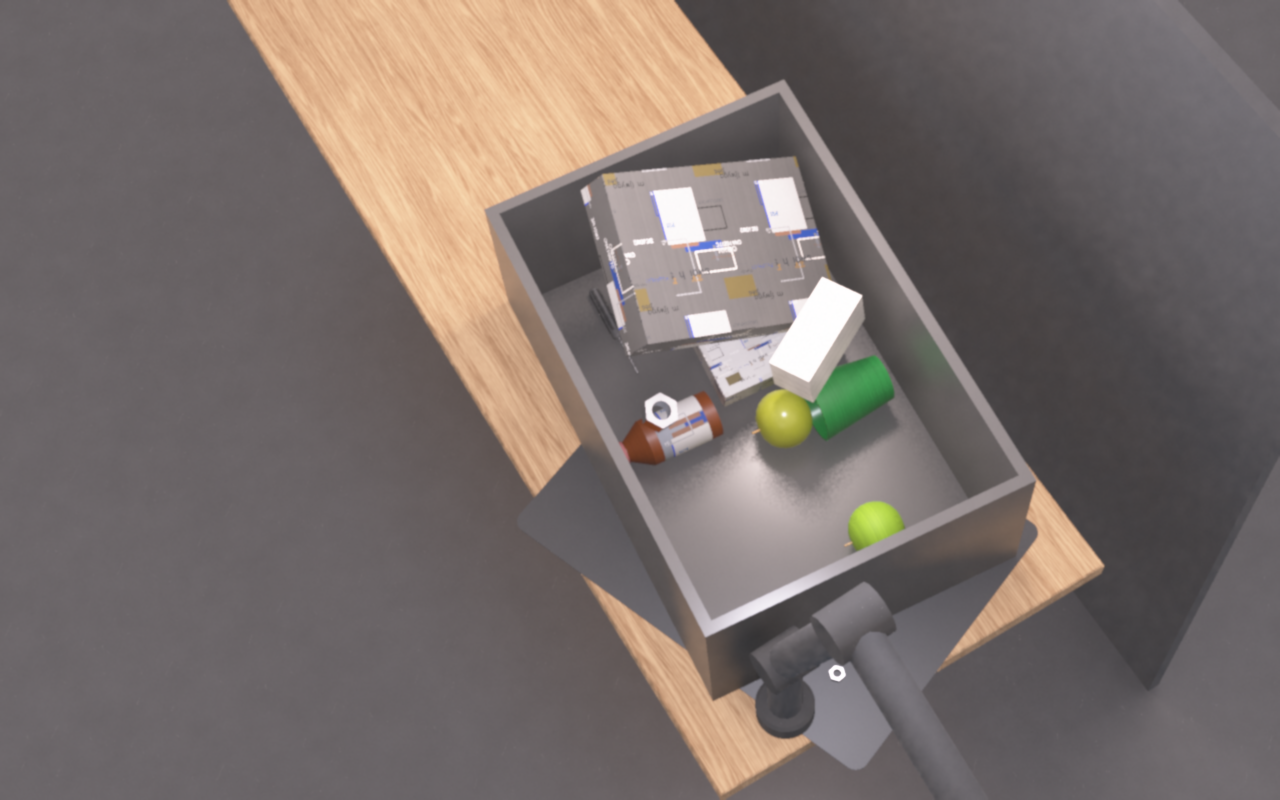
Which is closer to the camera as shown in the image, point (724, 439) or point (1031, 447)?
point (724, 439)

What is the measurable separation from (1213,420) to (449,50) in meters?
1.139

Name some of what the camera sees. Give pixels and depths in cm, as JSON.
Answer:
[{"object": "bottle", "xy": [675, 437], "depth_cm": 235.2}]

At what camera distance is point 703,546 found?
234.3cm

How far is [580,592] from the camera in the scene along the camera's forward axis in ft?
10.427

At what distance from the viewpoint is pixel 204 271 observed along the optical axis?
3.504 m

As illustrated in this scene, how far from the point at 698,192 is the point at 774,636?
0.534 m

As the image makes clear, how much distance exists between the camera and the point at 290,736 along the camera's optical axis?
3103 mm

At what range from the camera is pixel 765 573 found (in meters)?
2.322

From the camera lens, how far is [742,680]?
2242mm

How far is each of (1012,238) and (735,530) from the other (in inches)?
23.83

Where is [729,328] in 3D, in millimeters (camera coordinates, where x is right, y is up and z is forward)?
(104, 83, 2277)

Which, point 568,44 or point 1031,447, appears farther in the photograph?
point 1031,447

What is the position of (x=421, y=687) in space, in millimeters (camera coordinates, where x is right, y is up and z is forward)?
(-350, -460, 3124)

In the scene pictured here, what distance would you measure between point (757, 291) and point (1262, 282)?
574 millimetres

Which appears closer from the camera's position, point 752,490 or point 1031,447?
point 752,490

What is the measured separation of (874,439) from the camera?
239.0 centimetres

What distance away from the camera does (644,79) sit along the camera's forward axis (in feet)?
8.727
